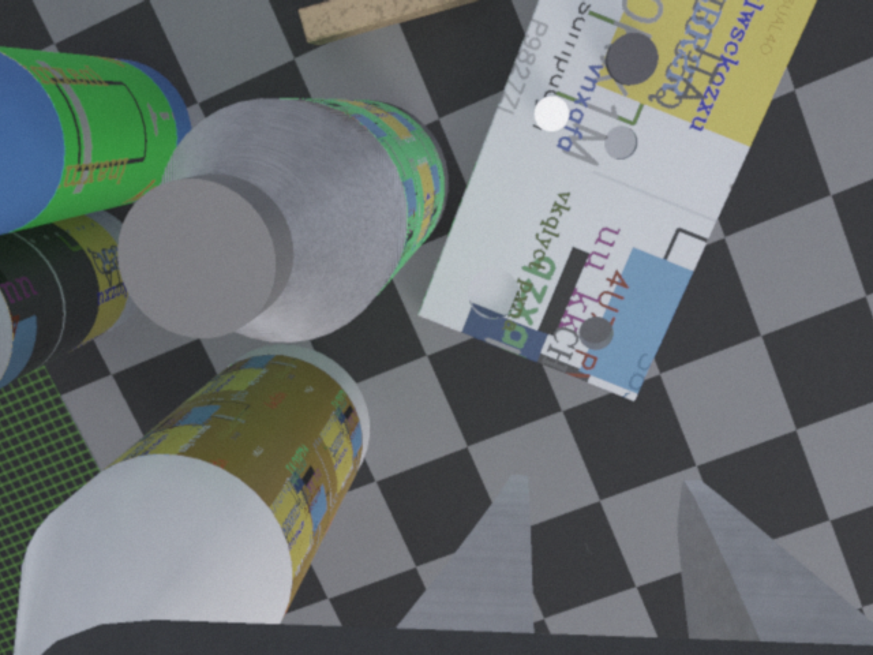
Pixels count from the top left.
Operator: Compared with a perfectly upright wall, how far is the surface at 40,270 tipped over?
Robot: 0 degrees
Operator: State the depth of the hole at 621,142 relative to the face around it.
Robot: 8 millimetres
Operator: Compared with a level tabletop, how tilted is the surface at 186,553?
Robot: 64 degrees
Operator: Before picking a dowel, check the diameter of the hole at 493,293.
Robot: 19 millimetres
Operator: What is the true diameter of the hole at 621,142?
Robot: 12 millimetres
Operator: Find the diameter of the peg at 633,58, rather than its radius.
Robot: 17 millimetres
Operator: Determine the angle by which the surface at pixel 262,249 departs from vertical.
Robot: 90 degrees
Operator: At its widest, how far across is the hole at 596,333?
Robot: 13 millimetres
